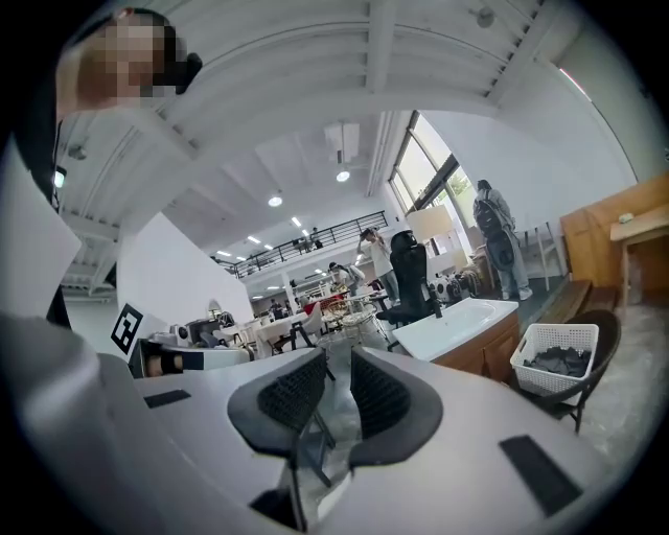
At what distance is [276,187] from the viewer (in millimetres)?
5207

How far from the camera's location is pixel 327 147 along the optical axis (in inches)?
166.19

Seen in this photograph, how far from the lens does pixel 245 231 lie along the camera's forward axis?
6719mm

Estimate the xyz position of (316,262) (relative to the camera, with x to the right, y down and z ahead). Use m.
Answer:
(-0.927, -0.277, 6.667)

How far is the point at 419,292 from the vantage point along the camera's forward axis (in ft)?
4.417

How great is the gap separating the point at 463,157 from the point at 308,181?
496.5 centimetres

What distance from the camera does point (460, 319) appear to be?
73.8cm

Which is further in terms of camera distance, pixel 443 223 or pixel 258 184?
pixel 258 184

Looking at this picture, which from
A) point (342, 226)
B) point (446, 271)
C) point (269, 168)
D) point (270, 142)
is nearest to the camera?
point (446, 271)

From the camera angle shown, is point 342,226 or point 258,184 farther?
point 342,226

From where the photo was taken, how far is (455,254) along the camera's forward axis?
3.048m

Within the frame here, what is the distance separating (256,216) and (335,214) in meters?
3.417

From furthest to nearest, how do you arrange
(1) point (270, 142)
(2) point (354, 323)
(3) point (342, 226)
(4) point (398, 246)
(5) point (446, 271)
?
(3) point (342, 226), (1) point (270, 142), (5) point (446, 271), (2) point (354, 323), (4) point (398, 246)

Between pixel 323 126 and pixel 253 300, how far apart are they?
7353mm

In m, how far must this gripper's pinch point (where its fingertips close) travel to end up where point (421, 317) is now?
1.435

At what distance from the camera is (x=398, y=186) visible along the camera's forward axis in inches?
210.70

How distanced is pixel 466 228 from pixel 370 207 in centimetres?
412.1

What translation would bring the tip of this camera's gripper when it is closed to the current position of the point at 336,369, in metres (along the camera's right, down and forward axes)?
(-0.015, 1.148, 1.594)

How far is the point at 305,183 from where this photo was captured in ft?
17.981

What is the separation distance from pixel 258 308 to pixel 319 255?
379.5 centimetres

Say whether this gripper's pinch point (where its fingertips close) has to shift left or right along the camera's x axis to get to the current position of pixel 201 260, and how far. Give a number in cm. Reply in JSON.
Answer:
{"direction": "left", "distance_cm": 345.6}

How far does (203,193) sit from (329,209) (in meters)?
4.912

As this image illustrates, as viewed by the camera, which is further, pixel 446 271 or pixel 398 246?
pixel 446 271

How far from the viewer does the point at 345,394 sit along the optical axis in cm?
118.5

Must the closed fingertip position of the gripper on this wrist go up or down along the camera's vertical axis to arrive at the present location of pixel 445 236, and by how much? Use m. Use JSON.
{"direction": "up", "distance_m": 0.846}

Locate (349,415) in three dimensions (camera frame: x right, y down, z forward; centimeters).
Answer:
(8.7, 108.7, 91.8)

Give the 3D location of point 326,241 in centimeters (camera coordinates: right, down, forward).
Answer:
(-48.0, -117.4, 664.8)
